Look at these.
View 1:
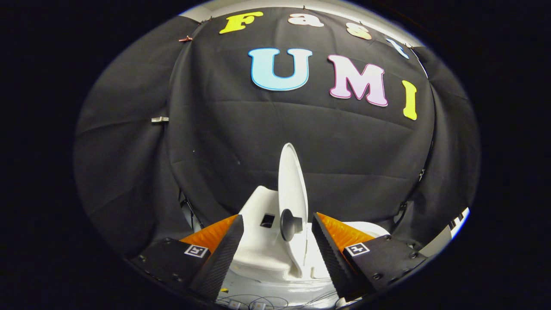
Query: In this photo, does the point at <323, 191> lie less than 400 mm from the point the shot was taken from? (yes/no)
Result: No
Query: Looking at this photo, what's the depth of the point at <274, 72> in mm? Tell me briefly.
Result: 585 mm, roughly.
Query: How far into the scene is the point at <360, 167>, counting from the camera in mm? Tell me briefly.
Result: Close to 723 mm.
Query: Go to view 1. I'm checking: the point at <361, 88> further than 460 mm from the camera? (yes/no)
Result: Yes
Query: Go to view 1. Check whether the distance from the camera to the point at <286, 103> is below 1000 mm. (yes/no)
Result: Yes
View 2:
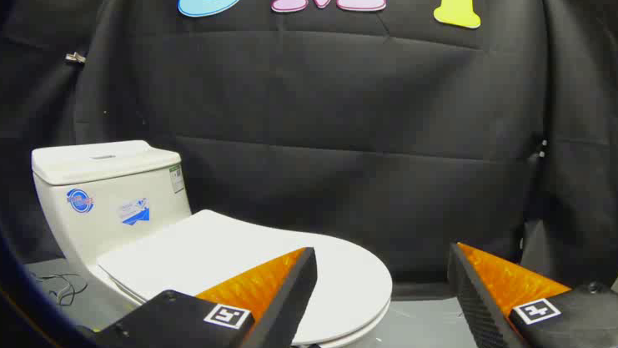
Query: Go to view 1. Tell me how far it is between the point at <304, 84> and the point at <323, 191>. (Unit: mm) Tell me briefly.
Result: roughly 682 mm
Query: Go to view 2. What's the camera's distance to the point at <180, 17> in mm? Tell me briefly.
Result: 760 mm or so.
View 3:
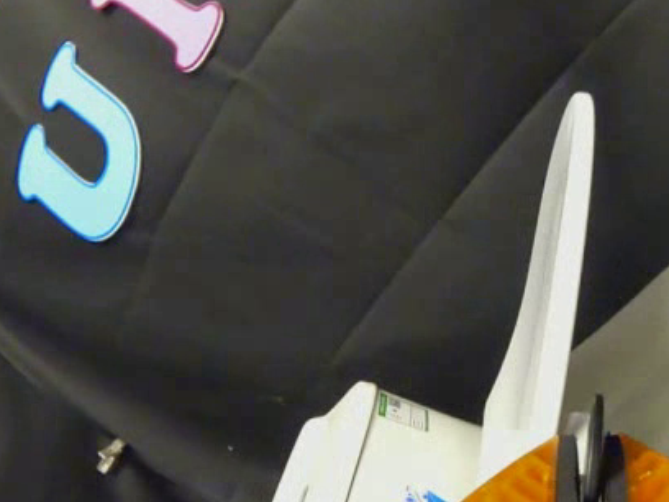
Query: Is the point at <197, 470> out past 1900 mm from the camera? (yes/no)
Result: No
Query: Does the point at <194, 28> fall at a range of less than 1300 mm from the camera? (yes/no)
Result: Yes
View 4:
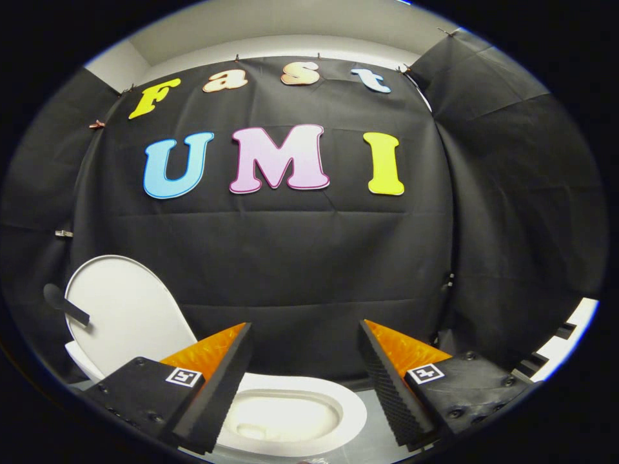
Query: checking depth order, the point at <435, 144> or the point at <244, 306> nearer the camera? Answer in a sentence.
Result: It looks like the point at <244, 306> is nearer.
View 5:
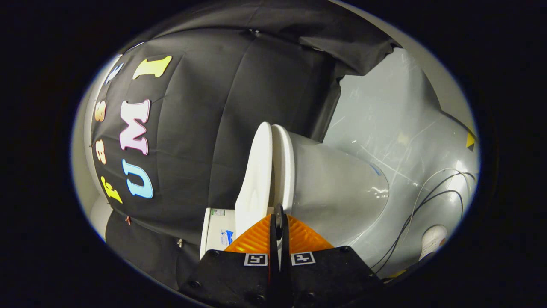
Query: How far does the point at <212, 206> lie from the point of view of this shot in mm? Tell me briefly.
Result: Roughly 819 mm.
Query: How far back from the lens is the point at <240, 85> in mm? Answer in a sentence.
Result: I'd say 580 mm.
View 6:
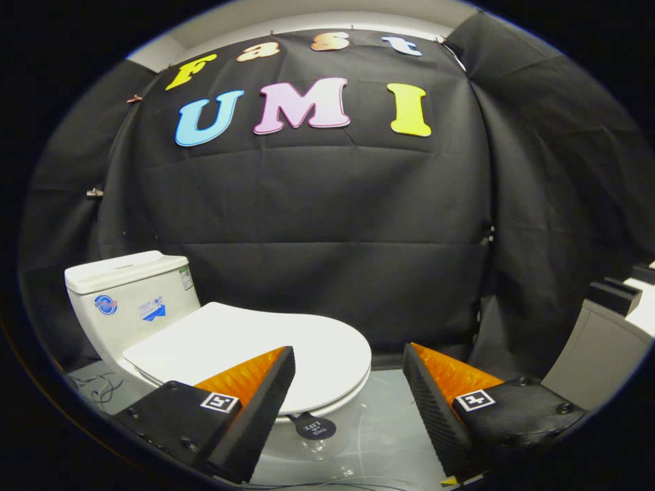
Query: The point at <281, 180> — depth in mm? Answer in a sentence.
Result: It's about 750 mm away.
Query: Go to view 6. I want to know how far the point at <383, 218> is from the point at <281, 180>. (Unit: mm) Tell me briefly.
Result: Estimated: 386 mm.
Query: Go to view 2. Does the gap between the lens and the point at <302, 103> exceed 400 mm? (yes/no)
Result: Yes
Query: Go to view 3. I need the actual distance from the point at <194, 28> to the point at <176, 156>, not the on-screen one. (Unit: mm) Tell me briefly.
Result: About 223 mm.
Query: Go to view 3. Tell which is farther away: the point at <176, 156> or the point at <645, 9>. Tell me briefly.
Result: The point at <176, 156>.
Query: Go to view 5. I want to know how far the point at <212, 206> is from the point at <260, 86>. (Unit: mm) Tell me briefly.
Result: Somewhere around 876 mm.
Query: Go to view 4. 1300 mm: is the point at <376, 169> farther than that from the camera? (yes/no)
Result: No
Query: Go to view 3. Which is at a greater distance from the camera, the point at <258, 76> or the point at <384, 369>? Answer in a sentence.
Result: The point at <384, 369> sits farther back.
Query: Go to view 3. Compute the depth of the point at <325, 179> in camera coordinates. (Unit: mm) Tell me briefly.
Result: Maybe 775 mm.
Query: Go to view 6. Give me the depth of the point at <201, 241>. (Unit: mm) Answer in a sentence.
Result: The point at <201, 241> sits about 757 mm away.
